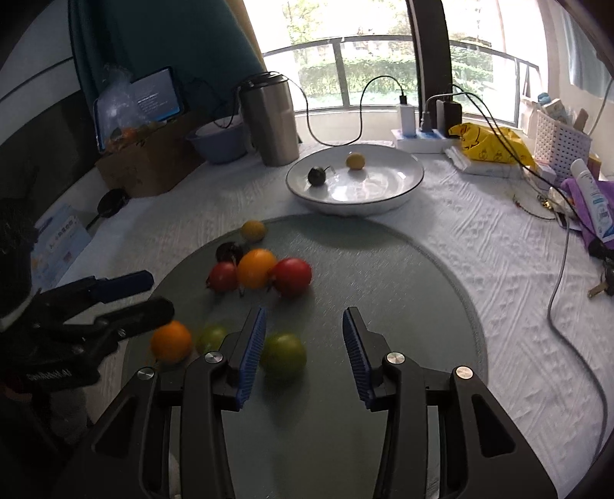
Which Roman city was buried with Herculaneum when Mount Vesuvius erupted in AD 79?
Pompeii was buried along with Herculaneum.

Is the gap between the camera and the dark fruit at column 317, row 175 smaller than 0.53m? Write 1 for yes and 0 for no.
1

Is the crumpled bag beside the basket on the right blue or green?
Yellow

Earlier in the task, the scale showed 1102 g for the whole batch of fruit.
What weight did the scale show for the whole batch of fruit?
The scale showed 1102 g.

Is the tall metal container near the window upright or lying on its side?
Upright

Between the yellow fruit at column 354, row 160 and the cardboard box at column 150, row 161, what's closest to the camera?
The yellow fruit

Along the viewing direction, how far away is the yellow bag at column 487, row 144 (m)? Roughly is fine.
About 0.24m

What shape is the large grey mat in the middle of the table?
Round, like a disc

